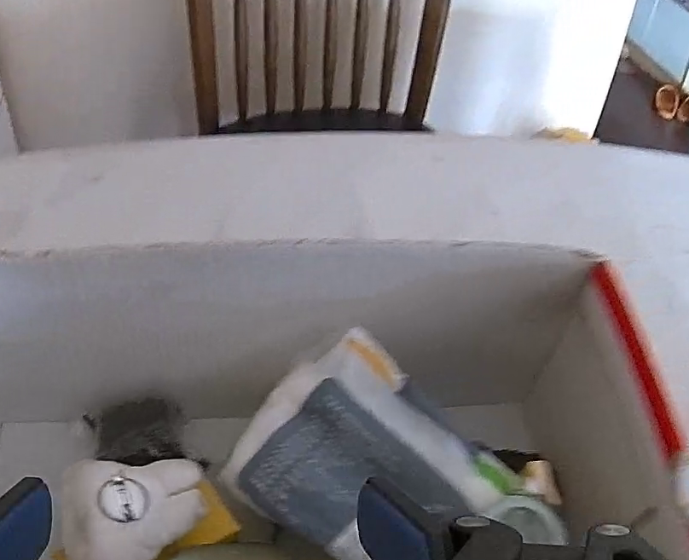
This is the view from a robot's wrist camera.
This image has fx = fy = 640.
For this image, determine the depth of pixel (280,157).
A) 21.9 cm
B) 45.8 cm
B

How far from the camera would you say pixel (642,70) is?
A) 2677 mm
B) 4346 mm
A

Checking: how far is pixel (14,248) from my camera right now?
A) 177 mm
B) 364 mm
B

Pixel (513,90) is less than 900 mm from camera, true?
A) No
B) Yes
A

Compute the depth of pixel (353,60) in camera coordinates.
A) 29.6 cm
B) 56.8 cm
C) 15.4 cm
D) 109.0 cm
D

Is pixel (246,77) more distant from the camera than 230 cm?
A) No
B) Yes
A

